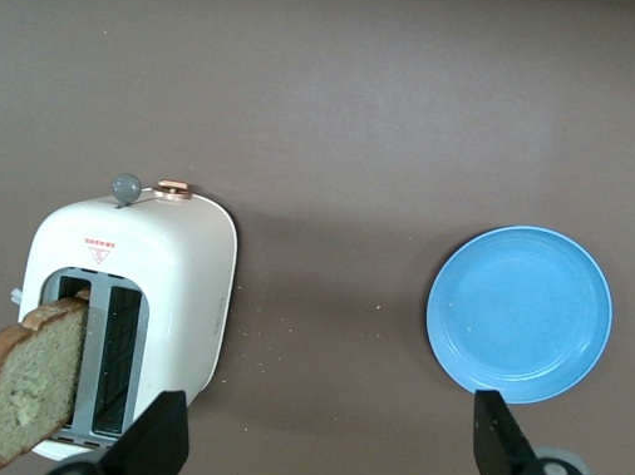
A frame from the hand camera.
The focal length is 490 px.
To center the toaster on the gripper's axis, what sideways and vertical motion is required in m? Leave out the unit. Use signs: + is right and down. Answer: (-0.155, -0.018)
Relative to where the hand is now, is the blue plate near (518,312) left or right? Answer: right
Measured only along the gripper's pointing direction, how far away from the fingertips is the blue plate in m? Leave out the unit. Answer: 0.369
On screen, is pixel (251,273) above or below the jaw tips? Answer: above
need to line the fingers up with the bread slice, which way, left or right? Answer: left
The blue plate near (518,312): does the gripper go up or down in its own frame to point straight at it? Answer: down
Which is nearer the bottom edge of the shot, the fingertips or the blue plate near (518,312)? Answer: the fingertips
